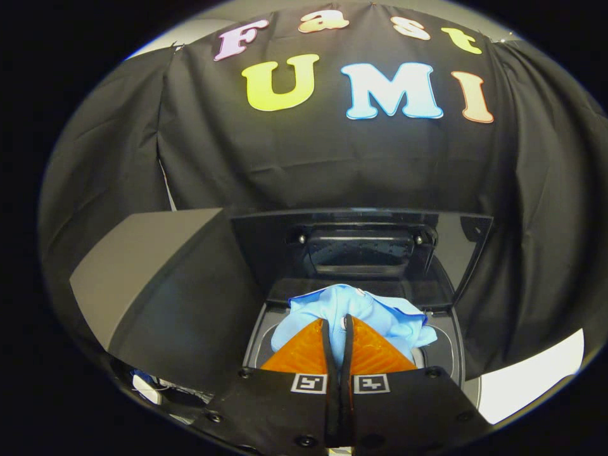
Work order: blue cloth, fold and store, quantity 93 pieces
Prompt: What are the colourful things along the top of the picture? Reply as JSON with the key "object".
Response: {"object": "letters"}

Prompt: Could you estimate how far the spot at pixel [204, 275] is from the camera, in millimetres? Tell me briefly.
Response: About 287 mm.

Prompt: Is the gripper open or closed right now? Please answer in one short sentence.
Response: The gripper is nearly closed, with only a narrow gap between its fingers.

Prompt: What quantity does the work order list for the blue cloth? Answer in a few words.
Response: 93 pieces

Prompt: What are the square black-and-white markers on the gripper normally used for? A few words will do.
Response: Visual tracking by a camera

Prompt: Which lies at the greater depth: the spot at pixel [407, 112] or the dark lid at [362, 247]? Answer in a sentence.
Response: The spot at pixel [407, 112] lies farther out.

